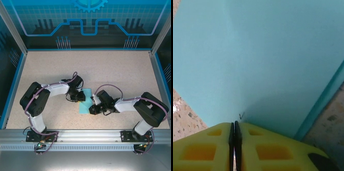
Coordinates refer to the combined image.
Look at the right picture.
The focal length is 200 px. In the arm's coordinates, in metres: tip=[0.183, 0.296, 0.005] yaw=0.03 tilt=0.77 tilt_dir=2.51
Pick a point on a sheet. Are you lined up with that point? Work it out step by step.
Sheet: pixel (272, 35)
Going straight down, the gripper lands at: (238, 130)
Gap right in the image ≈ 0.018 m
Gap up in the image ≈ 0.043 m
Image right, in the arm's axes = (cos(yaw), sin(yaw)) = (cos(0.03), sin(0.03)) = (1.000, 0.030)
Image up, in the arm's axes = (-sin(yaw), cos(yaw)) = (-0.030, 1.000)
Move = gap right × image right + gap up × image up = 0.018 × (1.000, 0.030) + 0.043 × (-0.030, 1.000) = (0.017, 0.044) m
Target = tip + move = (0.183, 0.296) + (0.017, 0.044) = (0.200, 0.340) m
Length of the move = √(0.017² + 0.044²) = 0.047 m
Lined up (within 0.02 m)? 0.047 ≥ 0.02, so no
